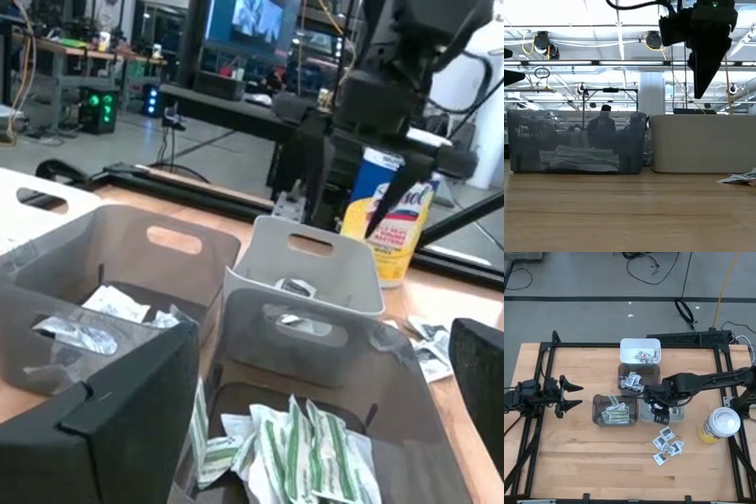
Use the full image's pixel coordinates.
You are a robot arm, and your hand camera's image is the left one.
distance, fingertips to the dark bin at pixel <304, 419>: 0.251 m
